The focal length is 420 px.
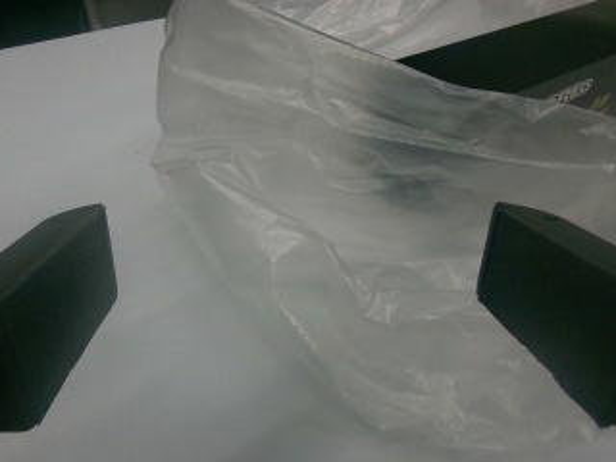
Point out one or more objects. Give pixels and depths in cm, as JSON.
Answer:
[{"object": "bag", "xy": [362, 222], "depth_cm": 16.1}, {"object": "box", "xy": [572, 58], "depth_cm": 21.0}]

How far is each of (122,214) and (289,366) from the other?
11.2 centimetres

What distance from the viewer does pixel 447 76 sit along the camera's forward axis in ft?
0.622

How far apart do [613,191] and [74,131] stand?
0.870ft

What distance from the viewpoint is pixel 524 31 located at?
0.228 m

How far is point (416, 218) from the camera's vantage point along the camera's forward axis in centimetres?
15.6

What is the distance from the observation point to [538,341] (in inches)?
3.38

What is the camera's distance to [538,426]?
13.2cm

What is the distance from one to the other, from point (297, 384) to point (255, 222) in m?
0.058

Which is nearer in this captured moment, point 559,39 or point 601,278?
point 601,278

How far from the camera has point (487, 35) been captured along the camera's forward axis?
22.0cm

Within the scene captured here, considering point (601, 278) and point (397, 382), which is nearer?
point (601, 278)

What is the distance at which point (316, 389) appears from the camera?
143 millimetres

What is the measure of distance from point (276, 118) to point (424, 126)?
0.047m

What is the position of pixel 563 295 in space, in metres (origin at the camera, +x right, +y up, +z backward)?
(0.045, -0.012, -0.079)

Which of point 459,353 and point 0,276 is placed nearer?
point 0,276

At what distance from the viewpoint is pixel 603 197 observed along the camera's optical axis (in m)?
0.137

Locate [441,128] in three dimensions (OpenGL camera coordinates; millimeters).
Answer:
(39, 31, -128)
